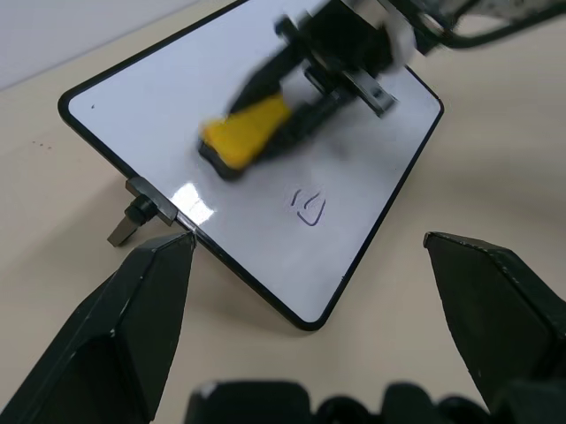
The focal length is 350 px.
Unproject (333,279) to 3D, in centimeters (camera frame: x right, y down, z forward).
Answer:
(3.4, 4.2, 22.8)

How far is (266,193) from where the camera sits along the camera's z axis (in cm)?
23.3

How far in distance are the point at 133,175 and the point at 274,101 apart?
3.87 inches

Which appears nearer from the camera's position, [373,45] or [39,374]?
[39,374]

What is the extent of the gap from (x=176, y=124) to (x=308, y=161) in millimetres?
95

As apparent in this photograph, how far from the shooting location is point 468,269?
81mm

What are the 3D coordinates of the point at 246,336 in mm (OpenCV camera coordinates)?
(-22, 76, 214)

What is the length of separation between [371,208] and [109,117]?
18.8cm

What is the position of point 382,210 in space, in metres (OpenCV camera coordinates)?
(0.076, -0.003, 0.265)

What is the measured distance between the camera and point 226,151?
201 millimetres

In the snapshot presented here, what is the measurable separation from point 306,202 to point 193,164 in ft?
0.26

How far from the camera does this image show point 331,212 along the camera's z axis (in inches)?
9.75

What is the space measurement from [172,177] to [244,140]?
49 mm

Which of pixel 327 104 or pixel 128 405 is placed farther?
pixel 327 104

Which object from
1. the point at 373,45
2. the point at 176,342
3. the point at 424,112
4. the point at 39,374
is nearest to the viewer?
the point at 39,374

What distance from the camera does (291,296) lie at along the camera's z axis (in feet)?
0.70

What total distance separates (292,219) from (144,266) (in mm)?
166

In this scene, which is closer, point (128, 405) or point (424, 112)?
point (128, 405)

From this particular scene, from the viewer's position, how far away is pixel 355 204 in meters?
0.26

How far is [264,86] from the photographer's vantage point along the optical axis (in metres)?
0.21

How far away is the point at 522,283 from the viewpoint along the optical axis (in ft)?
0.22

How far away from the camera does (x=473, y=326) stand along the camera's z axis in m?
0.08

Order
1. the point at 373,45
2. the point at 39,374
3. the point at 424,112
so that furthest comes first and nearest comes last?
the point at 424,112 > the point at 373,45 > the point at 39,374
